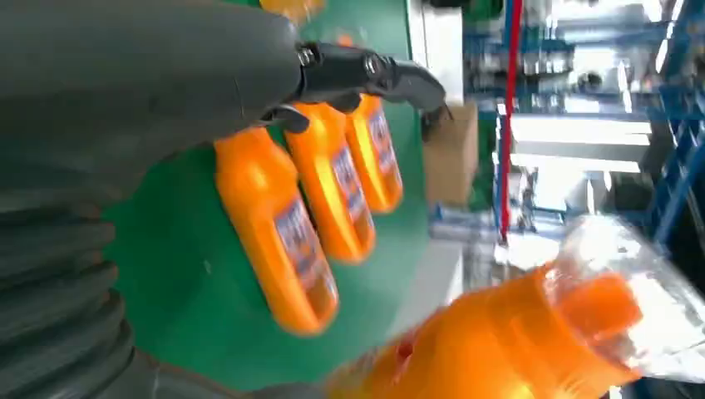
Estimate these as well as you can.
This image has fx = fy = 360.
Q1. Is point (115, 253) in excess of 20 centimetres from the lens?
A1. Yep.

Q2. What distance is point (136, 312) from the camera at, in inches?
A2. 10.9

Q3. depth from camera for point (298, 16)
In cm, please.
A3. 43.3

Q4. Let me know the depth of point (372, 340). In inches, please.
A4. 30.0

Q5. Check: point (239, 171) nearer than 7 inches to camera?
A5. Nope.

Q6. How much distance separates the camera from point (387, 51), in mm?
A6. 688

